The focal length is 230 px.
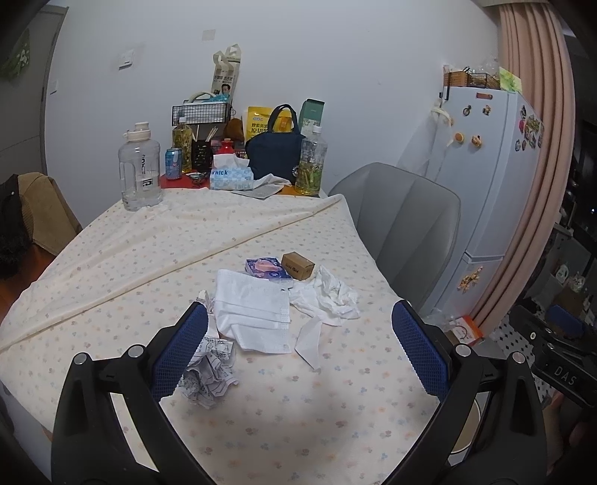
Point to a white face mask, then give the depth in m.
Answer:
[253, 316], 0.249 m

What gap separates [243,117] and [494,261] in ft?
5.111

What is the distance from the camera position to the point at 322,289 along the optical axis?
329 millimetres

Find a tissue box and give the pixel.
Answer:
(231, 177)

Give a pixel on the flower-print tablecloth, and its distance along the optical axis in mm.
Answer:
(298,410), 185 mm

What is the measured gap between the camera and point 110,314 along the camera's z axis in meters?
0.227

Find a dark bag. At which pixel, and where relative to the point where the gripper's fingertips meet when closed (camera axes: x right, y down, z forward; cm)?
(274, 152), offset (-8.3, -33.6, 62.7)

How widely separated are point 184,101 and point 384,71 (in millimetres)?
1033

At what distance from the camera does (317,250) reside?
463 millimetres

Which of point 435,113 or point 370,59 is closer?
point 370,59

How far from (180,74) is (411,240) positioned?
124.2 cm

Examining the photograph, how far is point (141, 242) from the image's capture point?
38.3 centimetres

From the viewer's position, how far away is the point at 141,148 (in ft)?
1.442

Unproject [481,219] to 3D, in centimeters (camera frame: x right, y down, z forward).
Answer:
(86.5, -9.3, 82.8)

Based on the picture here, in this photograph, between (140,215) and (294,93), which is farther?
(294,93)

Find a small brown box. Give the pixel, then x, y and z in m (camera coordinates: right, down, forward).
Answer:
(298,263), at (0.001, 0.038, 0.364)

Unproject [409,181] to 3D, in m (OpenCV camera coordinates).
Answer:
(0.380, -0.197, 0.700)

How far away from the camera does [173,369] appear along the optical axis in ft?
0.224

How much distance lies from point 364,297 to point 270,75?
104.9cm

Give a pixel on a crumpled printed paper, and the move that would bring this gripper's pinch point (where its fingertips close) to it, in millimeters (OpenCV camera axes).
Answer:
[208, 377], offset (-87, 100, 51)

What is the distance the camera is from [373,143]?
1119 mm

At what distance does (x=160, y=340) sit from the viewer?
0.071 m

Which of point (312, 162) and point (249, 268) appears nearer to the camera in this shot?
point (249, 268)
